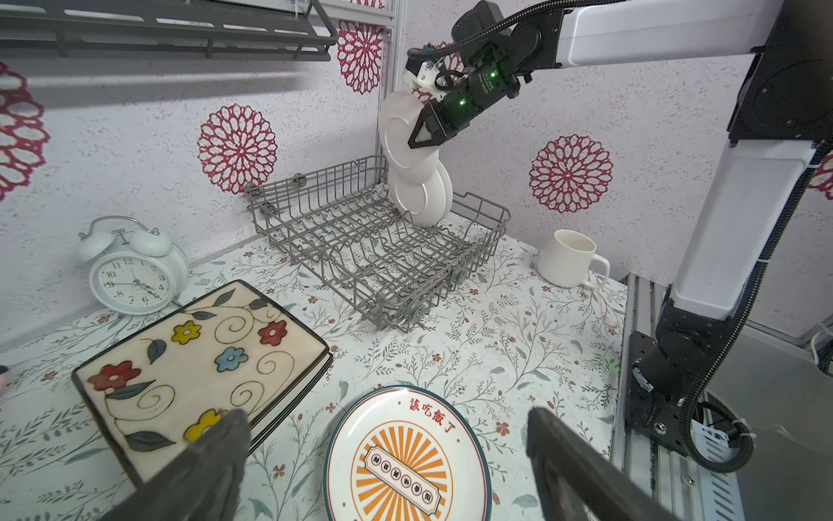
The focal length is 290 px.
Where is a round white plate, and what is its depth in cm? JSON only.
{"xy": [406, 460], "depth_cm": 33.7}
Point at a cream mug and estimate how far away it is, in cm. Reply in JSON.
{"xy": [565, 259], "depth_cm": 60.1}
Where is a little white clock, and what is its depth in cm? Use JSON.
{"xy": [140, 265], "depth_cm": 42.7}
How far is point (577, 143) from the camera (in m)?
0.659
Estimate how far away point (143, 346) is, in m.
0.372
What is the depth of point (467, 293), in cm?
58.3
